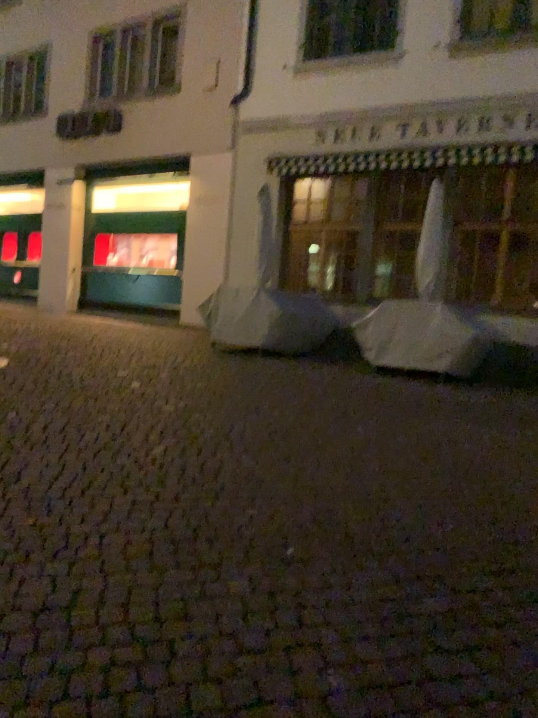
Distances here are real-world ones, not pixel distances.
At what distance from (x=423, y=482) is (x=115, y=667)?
87.9 inches

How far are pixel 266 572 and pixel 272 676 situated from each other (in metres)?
0.68

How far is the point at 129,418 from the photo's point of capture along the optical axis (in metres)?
4.41

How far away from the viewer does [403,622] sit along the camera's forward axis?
2.21 metres

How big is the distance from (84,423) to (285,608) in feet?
8.19

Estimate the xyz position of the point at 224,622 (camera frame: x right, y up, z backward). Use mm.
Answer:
(-158, -976, -2148)

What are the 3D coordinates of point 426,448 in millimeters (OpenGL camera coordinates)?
(1063, -656, -4016)

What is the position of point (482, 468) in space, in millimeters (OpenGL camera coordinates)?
(1366, -748, -3809)

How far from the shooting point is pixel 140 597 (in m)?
2.25

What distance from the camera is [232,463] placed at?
3.61m

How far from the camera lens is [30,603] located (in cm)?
214

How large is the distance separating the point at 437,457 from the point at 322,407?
103cm

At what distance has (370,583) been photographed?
2.49 metres

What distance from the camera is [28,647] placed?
74.8 inches

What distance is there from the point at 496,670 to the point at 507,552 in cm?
93

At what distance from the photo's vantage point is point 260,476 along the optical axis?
3.45 meters

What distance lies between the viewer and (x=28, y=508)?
2.91 metres
